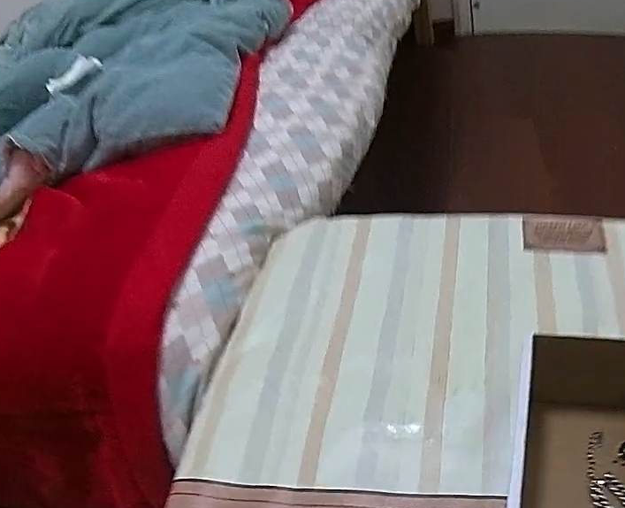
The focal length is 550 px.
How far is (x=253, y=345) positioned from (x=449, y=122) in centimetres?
134.0

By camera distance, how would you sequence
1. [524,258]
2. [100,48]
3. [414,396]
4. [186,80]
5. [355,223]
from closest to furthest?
[414,396]
[524,258]
[355,223]
[186,80]
[100,48]

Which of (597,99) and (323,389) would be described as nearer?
(323,389)

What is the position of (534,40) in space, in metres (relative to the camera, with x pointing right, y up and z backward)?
(0.878, 0.976, -2.095)

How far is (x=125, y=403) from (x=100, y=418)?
4.3 cm

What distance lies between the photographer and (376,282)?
18.46 inches

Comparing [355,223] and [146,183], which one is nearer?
[355,223]

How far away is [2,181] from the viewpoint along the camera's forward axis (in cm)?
72.4

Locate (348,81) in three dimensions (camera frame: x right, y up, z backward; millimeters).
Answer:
(45, 274, -831)

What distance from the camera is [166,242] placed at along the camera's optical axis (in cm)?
50.5

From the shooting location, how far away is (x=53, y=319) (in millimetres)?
474

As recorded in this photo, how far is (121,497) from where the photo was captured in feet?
1.62

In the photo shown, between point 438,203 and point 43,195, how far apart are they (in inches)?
35.97

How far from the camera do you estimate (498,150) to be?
1436 mm

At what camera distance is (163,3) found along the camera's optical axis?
99.9 centimetres

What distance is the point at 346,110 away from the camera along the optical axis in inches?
30.19

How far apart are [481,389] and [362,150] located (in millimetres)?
458

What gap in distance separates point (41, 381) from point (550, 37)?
232.9cm

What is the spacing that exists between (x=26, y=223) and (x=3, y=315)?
0.19 meters

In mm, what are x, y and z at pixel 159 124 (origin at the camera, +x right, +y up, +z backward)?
(-206, 177, -691)

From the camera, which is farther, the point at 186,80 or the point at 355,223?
the point at 186,80

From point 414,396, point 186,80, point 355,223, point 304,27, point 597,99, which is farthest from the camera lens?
point 597,99

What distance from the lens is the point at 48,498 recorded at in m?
0.56
